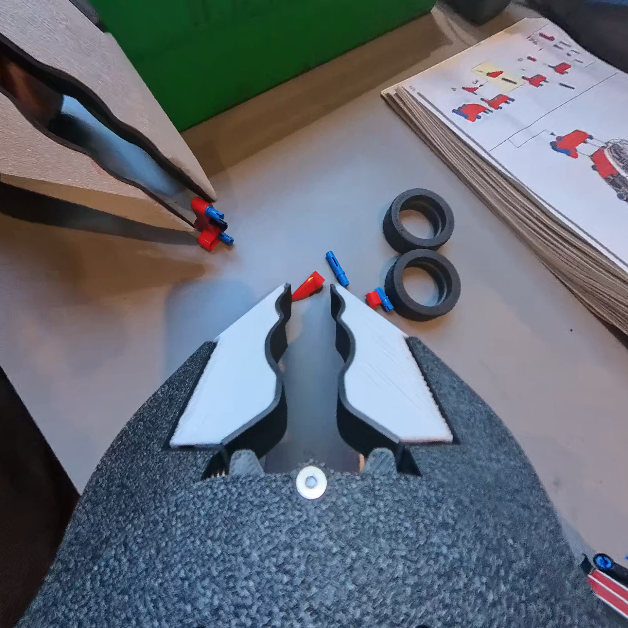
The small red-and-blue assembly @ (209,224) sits 14.4 centimetres from the camera.
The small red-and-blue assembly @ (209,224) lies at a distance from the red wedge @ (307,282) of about 6.2 centimetres.
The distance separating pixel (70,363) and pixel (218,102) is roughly 18.3 centimetres.
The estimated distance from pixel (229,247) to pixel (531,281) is 19.9 centimetres.
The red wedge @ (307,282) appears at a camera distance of 15.5 centimetres.
